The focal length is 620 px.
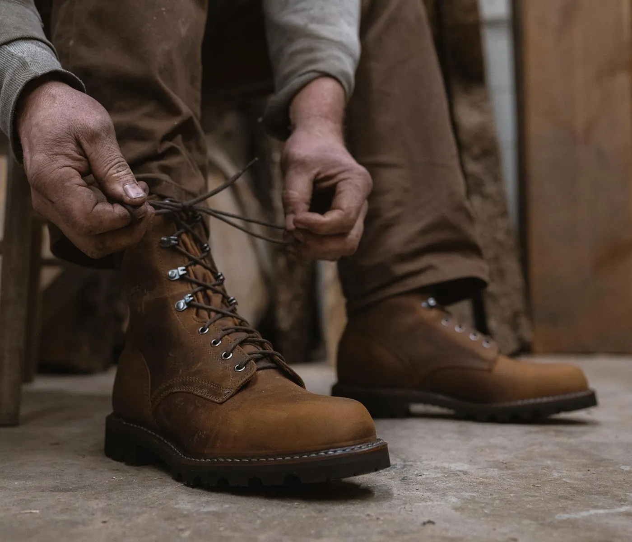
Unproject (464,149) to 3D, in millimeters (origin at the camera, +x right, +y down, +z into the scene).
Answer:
(527, -431, 2205)

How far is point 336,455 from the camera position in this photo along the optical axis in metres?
0.56

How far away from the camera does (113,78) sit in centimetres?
73

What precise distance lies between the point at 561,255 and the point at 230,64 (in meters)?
1.58

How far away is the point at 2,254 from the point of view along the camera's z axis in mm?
1017

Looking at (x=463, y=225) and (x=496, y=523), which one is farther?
(x=463, y=225)

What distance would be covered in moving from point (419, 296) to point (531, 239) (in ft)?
4.79

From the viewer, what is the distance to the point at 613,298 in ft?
7.30

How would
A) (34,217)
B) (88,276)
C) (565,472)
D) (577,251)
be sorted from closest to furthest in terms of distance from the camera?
(565,472)
(34,217)
(88,276)
(577,251)

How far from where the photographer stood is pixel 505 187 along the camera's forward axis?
233cm

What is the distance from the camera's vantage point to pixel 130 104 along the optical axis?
73 centimetres

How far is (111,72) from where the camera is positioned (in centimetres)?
73

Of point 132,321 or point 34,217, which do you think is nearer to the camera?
point 132,321

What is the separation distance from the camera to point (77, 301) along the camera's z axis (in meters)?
1.87

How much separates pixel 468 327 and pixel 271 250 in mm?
1332

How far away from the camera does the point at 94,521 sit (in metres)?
0.51

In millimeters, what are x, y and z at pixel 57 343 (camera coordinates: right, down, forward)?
(-758, 211, 1817)

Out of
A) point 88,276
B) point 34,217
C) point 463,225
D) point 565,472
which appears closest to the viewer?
point 565,472

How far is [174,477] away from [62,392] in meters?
0.87

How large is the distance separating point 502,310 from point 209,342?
1660 mm

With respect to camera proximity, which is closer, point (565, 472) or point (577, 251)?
point (565, 472)

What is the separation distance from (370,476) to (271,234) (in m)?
1.68

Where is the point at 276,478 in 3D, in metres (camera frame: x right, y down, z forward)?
(-0.04, 0.19, 0.57)
